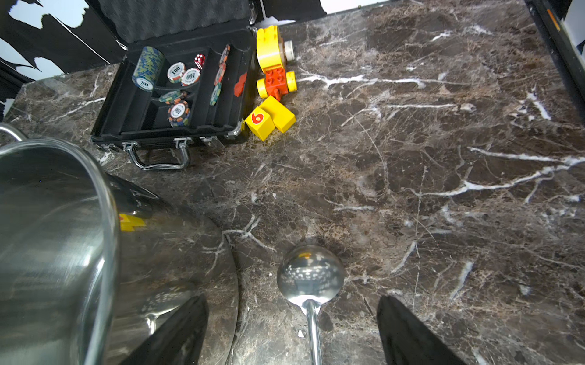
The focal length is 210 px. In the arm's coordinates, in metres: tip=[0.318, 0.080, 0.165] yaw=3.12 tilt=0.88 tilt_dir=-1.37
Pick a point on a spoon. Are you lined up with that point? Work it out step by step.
Spoon: at (311, 274)
Going straight down, the gripper lands at: (320, 289)
Offset right in the image ≈ -0.008 m
Offset up in the image ≈ 0.013 m
Image right, in the arm's axes = (cos(yaw), sin(yaw)) = (cos(3.12), sin(3.12)) = (-1.000, 0.022)
Image up, in the arm's axes = (-sin(yaw), cos(yaw)) = (-0.022, -1.000)
Move = offset right * image right + offset up * image up = -0.008 * (-1.000, 0.022) + 0.013 * (-0.022, -1.000) = (0.008, -0.013) m
New position = tip + move = (0.318, 0.080) + (0.008, -0.013) = (0.326, 0.067) m
Distance to move = sqrt(0.008^2 + (-0.013)^2) = 0.015 m
Lined up (within 0.02 m)? 0.015 < 0.02, so yes
